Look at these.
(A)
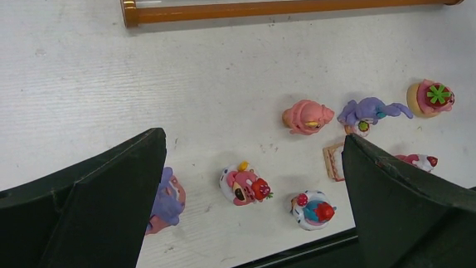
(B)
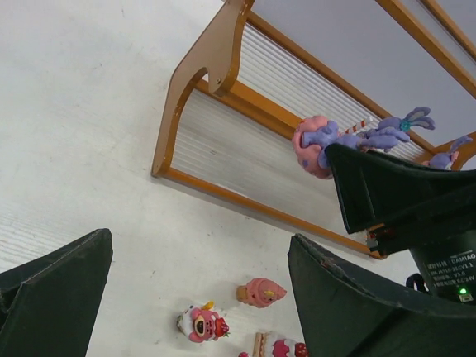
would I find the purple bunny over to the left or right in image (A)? Right.
